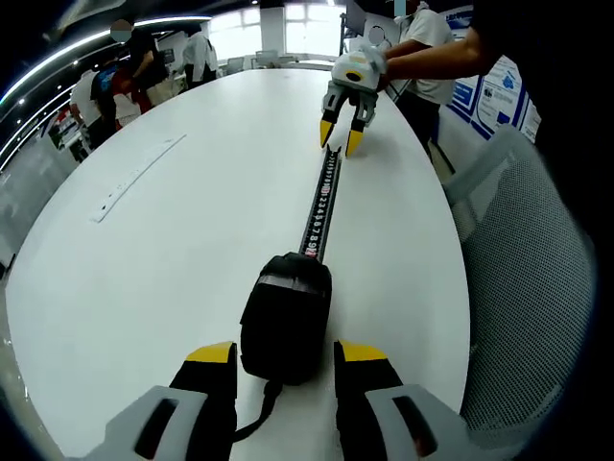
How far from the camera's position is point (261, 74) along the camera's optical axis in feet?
3.137

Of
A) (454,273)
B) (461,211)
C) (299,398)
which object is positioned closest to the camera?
(299,398)

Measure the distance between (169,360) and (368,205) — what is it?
291 mm

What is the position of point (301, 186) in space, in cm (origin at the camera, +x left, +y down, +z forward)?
(-0.4, -7.6, 27.0)

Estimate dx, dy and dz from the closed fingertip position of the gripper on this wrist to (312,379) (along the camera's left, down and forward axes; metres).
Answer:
(-0.008, 0.055, 0.026)

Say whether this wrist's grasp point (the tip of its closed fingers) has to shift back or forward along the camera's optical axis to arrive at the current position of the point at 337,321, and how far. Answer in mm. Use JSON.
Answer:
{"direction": "forward", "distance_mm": 55}

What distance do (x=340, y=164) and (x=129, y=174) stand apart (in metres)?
0.466

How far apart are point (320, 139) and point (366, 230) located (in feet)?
0.642

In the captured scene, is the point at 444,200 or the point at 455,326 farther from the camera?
the point at 444,200

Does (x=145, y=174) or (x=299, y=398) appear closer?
(x=299, y=398)

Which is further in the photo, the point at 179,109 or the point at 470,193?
the point at 179,109

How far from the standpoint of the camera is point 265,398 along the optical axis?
0.434ft

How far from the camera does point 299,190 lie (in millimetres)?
266

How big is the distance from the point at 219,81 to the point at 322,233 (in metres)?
1.417

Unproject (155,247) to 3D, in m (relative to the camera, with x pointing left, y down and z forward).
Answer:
(0.187, 0.006, 0.219)

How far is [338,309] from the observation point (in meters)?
0.177

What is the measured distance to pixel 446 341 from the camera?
14.8 centimetres

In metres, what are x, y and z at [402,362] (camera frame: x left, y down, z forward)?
(-0.094, 0.108, 0.144)

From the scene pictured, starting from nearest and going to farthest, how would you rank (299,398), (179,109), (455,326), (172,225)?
(299,398) → (455,326) → (172,225) → (179,109)

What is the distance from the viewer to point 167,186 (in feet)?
0.948

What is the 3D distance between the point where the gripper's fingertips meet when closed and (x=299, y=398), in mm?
71

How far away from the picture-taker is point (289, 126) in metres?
0.392

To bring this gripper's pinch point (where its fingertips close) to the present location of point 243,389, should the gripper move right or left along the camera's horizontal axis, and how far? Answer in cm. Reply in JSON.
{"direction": "left", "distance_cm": 5.1}

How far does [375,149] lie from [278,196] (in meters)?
0.219

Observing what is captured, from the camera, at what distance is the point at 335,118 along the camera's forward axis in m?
0.295

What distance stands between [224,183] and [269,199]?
0.271ft

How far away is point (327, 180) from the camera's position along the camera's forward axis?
27.8 cm
